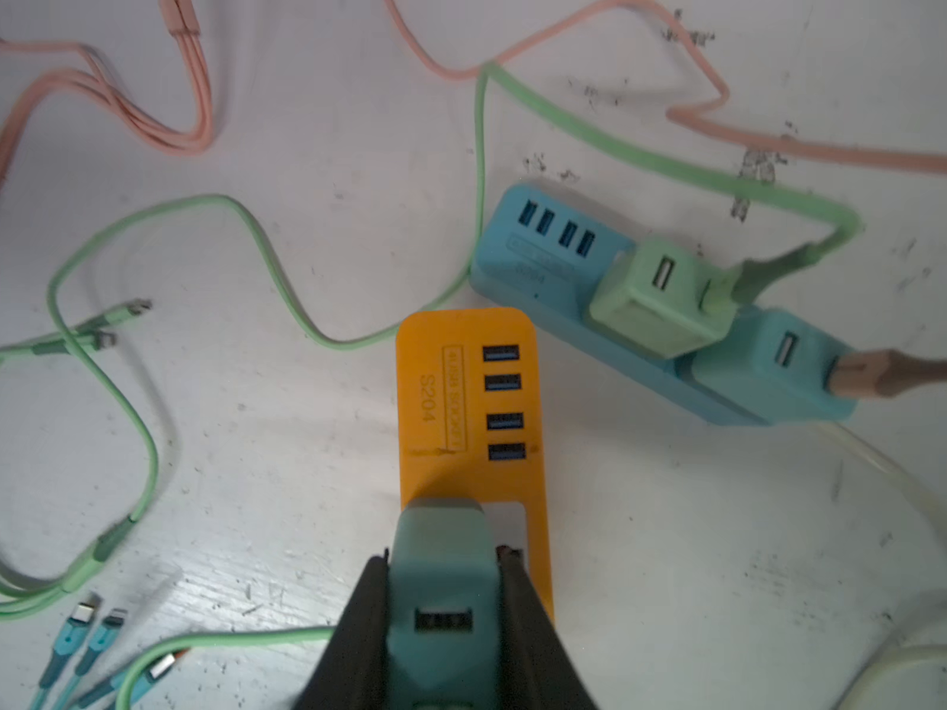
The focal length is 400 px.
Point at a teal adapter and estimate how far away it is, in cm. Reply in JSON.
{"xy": [767, 365], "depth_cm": 13.9}
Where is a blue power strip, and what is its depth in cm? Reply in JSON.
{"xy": [547, 252], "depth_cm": 19.2}
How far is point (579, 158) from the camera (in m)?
0.23
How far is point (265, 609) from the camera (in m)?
0.20
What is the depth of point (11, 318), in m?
0.22
